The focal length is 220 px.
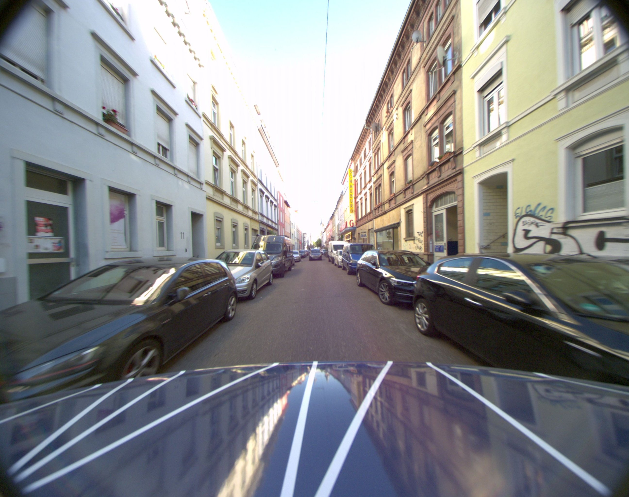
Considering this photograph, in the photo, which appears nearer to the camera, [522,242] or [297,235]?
[522,242]

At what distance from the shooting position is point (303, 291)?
28.3 ft

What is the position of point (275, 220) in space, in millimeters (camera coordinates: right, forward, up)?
(-5958, 32466, 4399)

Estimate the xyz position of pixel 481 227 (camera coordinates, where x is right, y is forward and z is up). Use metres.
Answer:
(6.02, 8.02, 0.86)

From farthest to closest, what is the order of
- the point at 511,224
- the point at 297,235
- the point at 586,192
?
the point at 297,235, the point at 511,224, the point at 586,192

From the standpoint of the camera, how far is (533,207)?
6.02 meters

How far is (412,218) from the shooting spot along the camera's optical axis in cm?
1398

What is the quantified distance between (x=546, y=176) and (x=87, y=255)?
12.0 metres

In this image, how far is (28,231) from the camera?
4.77m

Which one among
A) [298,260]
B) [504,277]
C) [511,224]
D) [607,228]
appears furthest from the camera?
[298,260]

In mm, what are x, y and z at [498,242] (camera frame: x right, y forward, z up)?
(6667, 8063, 314)

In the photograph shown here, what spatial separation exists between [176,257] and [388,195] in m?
15.4

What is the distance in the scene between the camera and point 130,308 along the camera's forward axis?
8.92 feet

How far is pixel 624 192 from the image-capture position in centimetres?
441

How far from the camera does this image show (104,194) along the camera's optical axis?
6.20m

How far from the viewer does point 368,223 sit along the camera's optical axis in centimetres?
2508

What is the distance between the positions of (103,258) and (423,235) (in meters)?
13.4

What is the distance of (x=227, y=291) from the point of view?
190 inches

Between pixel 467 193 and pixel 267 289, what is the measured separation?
29.4ft

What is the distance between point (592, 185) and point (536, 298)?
7951mm

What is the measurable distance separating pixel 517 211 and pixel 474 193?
1.96 metres

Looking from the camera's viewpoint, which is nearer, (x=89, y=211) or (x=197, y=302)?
(x=197, y=302)

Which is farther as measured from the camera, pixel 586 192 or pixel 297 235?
pixel 297 235
